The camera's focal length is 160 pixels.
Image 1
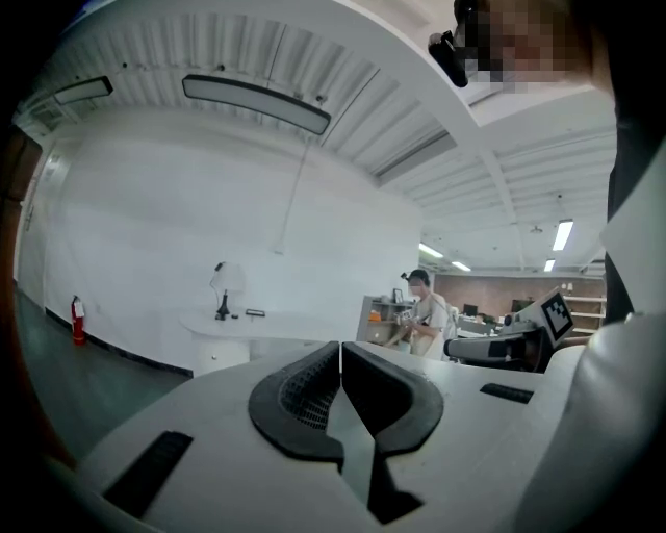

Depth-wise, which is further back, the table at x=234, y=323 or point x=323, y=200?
Point x=323, y=200
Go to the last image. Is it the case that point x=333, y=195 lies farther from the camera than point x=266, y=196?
Yes
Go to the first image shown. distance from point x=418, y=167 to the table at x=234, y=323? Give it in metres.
Roughly 2.07m
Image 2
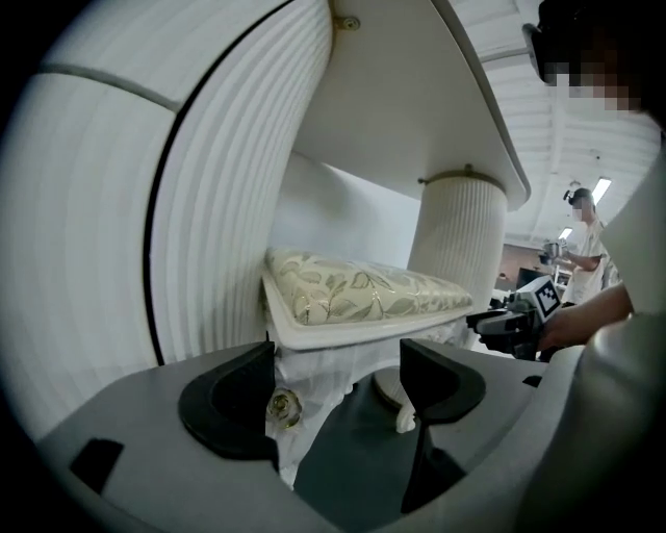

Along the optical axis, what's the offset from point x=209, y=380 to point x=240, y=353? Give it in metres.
Roughly 0.02m
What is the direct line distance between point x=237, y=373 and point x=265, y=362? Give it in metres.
Roughly 0.02m
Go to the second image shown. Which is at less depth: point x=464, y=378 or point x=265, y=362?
Point x=464, y=378
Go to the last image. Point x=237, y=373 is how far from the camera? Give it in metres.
Roughly 0.04m
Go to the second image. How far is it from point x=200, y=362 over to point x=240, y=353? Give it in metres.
Roughly 0.02m
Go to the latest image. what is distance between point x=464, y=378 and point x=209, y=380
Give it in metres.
Roughly 0.08m
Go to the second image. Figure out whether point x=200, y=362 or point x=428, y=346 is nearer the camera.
Point x=200, y=362
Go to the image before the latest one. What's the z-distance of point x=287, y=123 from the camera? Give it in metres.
Roughly 1.19m
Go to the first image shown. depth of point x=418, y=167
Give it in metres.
Roughly 1.33m
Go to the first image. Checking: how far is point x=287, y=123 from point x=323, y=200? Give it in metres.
Roughly 0.89m
